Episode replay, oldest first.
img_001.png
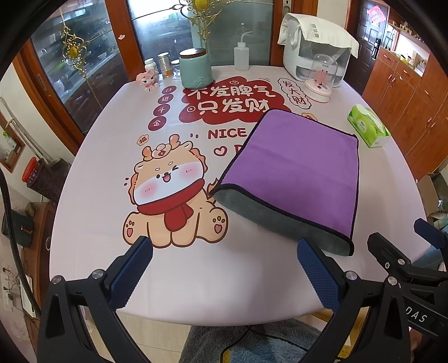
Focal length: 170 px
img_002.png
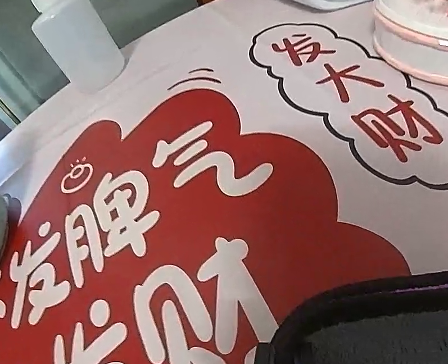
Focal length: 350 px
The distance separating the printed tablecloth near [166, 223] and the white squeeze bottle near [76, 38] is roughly 9.1 inches.
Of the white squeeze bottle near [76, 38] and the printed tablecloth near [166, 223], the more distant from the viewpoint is the white squeeze bottle.
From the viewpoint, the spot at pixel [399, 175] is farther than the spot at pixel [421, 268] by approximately 1.3 inches.
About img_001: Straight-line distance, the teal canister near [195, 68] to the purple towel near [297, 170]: 17.2 inches.
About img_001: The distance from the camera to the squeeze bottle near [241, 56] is 21.0 inches.
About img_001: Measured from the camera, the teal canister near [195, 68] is 17.6 inches away.
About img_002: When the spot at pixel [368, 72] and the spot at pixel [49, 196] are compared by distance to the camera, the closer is the spot at pixel [368, 72].
